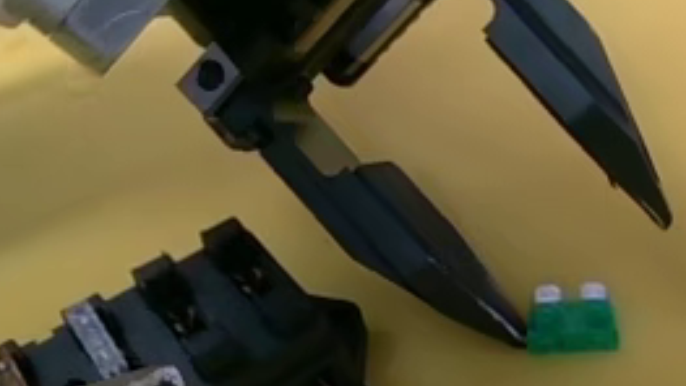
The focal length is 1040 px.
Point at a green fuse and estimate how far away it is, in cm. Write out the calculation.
Pixel: (580, 324)
Edge pixels: (531, 321), (615, 316)
Size in pixels = sqrt((615 - 531)**2 + (321 - 316)**2) = 84 px
Actual size ~ 1.7 cm
Depth = focal length * actual size / size in pixels = 1040 * 1.7 / 84 = 21.0 cm
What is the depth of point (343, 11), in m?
0.202
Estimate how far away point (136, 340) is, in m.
0.187
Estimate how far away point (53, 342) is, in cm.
18.9
